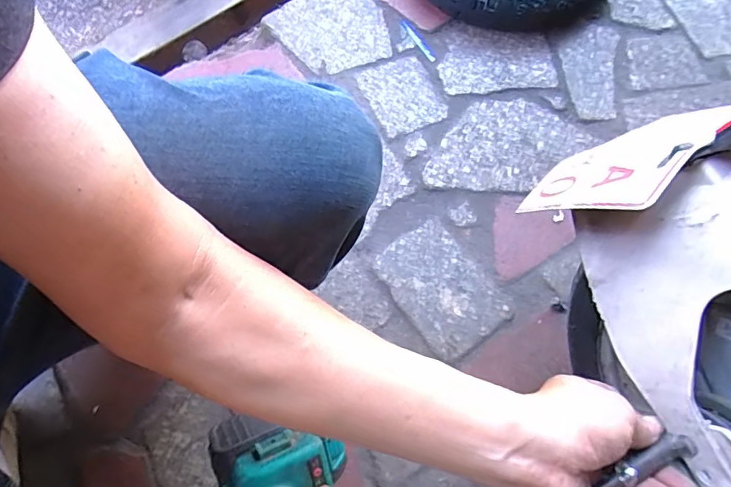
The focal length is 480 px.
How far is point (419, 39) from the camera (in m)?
0.744
